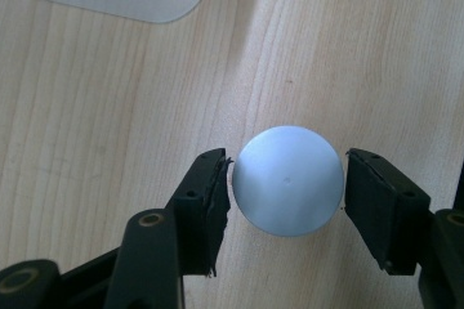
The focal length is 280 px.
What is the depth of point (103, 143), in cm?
16.3
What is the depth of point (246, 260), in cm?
15.5
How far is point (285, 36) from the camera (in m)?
0.155
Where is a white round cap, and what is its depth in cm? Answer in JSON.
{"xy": [289, 168], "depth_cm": 8.4}
